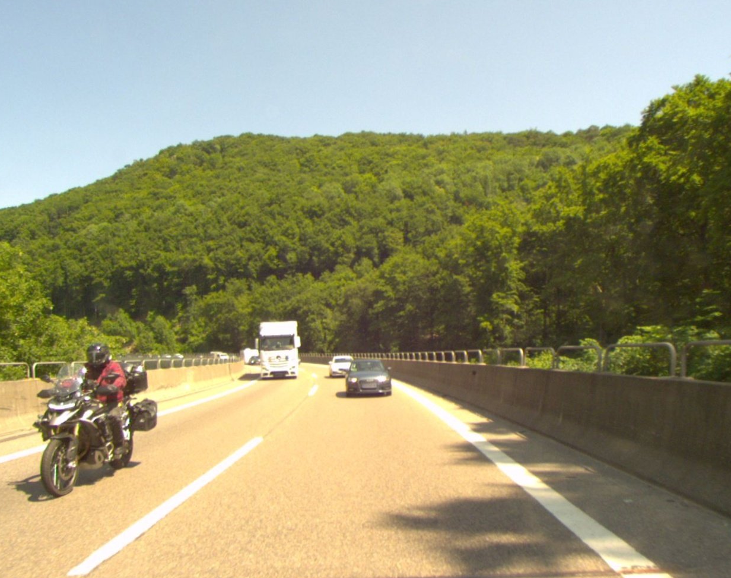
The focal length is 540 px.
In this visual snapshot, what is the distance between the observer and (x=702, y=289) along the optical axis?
41921 millimetres

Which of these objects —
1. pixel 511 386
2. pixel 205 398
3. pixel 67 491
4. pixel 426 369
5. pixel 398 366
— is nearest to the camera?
pixel 67 491

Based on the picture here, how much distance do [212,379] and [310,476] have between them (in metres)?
25.6

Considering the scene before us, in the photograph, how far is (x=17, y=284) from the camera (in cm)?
2145

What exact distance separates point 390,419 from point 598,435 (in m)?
6.57

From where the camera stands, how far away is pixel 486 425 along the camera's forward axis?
1084 centimetres

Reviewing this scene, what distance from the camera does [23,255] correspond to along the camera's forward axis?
937 inches

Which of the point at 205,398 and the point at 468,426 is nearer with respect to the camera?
the point at 468,426

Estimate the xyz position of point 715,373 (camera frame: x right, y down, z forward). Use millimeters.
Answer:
(16782, 4096, 25108)

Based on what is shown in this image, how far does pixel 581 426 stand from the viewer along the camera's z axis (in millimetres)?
7755

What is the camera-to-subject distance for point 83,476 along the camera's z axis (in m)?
6.51

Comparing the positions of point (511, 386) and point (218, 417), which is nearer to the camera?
point (511, 386)

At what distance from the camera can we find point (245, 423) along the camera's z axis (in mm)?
13524

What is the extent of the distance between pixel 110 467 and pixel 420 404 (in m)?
9.87

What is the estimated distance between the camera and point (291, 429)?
11.9 metres

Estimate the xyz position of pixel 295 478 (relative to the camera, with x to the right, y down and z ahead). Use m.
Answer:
(-0.94, 2.62, 7.18)

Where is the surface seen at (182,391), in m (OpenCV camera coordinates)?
(-8.24, 4.74, 24.28)

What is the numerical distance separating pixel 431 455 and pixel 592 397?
8.17 ft

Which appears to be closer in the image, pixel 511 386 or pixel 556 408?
pixel 556 408

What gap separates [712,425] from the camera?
4.88m

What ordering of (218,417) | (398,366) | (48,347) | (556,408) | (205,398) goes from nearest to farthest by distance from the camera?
1. (556,408)
2. (218,417)
3. (205,398)
4. (48,347)
5. (398,366)

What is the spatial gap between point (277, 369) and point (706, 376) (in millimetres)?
24801

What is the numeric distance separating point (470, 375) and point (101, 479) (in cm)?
1087
